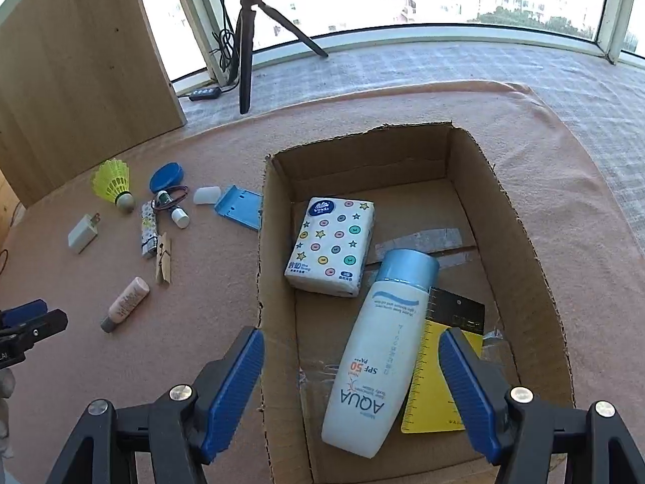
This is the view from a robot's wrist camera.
What's the small white bottle at pixel (377, 363)'s width?
Options: 1 centimetre | 8 centimetres | 2 centimetres | 4 centimetres
-> 4 centimetres
How long does the blue lid at pixel (405, 266) measure from end to end?
Options: 8 centimetres | 4 centimetres
-> 4 centimetres
Of the two, the small white bottle at pixel (377, 363) and the blue lid at pixel (405, 266), which one is farther back?
Options: the small white bottle | the blue lid
-> the blue lid
Along the viewing direction, how far away is the cardboard box at pixel (433, 187)?
Options: 28 centimetres | 6 centimetres | 3 centimetres | 13 centimetres
-> 28 centimetres
